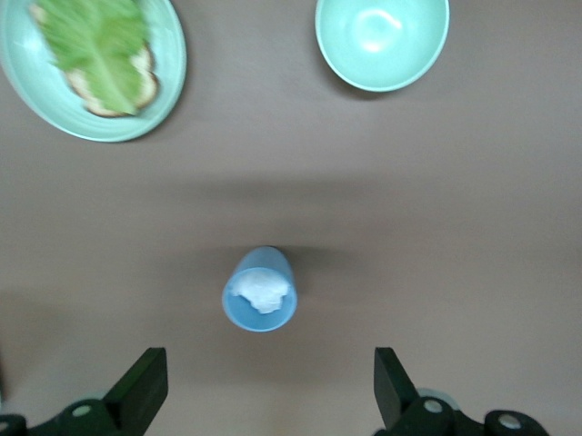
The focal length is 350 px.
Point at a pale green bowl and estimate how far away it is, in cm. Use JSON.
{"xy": [378, 44], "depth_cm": 39.9}
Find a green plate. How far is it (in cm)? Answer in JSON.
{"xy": [39, 82], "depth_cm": 40.2}
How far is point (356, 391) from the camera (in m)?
0.542
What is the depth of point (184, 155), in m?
0.441
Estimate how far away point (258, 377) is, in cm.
53.3
